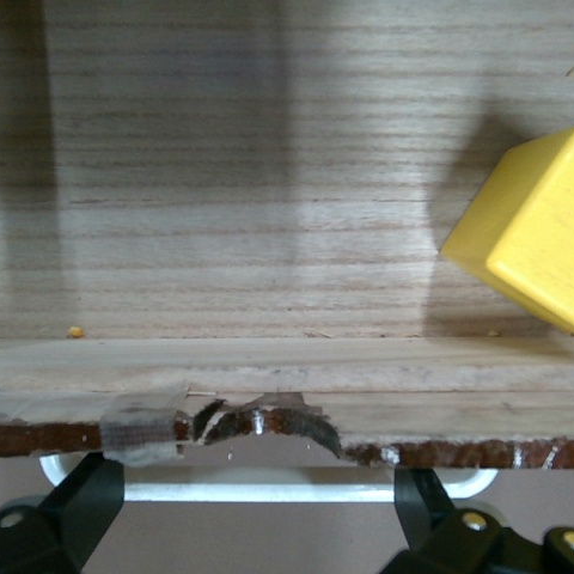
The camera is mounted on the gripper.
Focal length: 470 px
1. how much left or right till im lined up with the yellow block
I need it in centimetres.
right: 9.0
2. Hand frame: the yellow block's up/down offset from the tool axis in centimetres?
up: 8.3
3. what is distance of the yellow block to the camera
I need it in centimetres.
13.2
